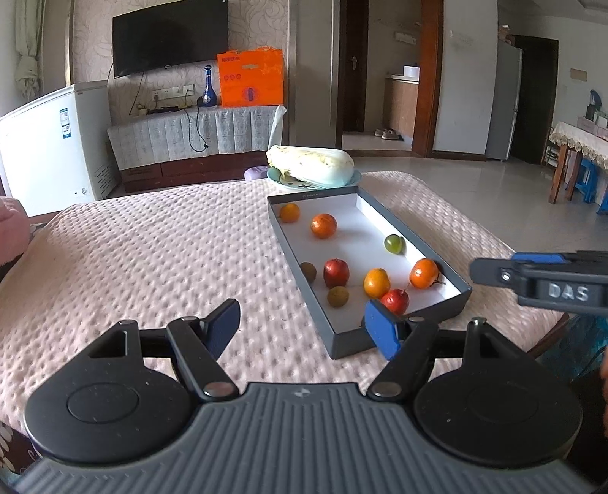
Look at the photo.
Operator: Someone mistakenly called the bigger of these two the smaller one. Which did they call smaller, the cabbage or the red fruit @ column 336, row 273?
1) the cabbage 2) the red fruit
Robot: 1) the cabbage
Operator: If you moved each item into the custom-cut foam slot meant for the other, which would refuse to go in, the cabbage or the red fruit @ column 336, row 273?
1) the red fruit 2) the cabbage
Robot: 2) the cabbage
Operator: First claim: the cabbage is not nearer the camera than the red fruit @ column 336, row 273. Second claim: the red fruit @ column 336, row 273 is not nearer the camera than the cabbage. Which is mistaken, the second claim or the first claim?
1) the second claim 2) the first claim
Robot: 1) the second claim
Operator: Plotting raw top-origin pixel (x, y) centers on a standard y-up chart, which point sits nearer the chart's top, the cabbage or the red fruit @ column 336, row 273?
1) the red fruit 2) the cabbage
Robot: 1) the red fruit
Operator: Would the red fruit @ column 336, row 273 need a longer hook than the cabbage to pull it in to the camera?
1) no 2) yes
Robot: 1) no
